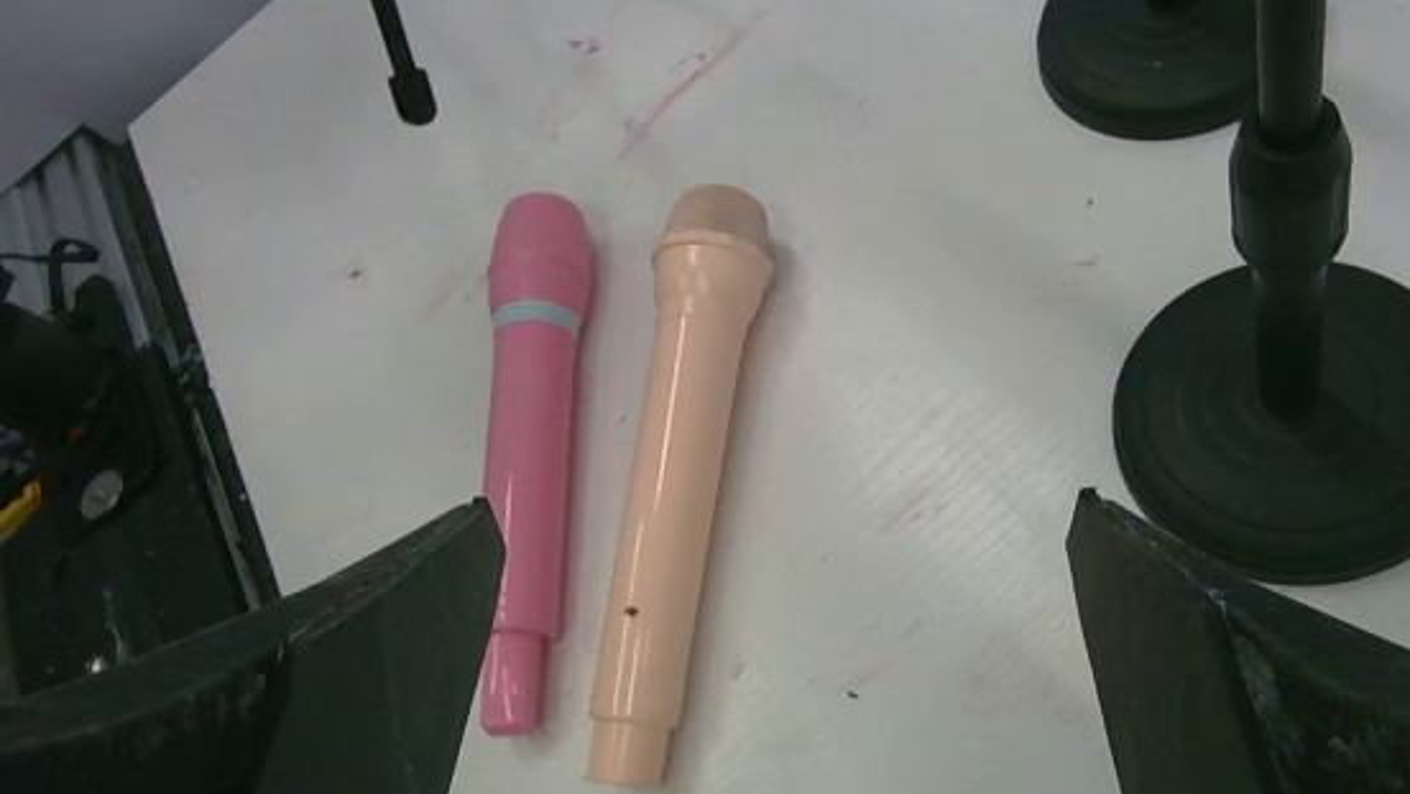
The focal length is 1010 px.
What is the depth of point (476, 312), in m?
0.497
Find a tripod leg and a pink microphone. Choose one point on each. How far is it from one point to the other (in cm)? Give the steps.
Tripod leg: at (412, 88), depth ≈ 40.6 cm
Pink microphone: at (542, 271), depth ≈ 43.4 cm
Offset in the image plane ≈ 8.5 cm
Depth offset = 43.4 - 40.6 = 2.8 cm
Distance = √(offset in the image plane² + depth offset²) = √(8.5² + 2.8²) = 8.9 cm
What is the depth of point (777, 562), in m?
0.373
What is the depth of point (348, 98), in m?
0.631
